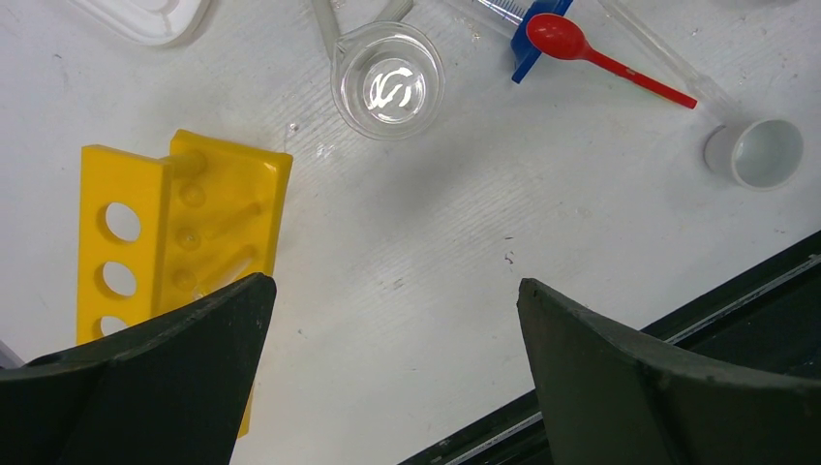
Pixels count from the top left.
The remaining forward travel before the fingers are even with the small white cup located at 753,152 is 5.3in.
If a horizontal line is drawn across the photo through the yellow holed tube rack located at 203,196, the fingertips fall below it.
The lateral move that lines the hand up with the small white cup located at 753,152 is 9.0in right.
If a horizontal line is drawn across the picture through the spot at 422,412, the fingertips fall above it.
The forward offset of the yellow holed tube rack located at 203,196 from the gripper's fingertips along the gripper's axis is 4.6in.
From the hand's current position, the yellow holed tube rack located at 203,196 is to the left.
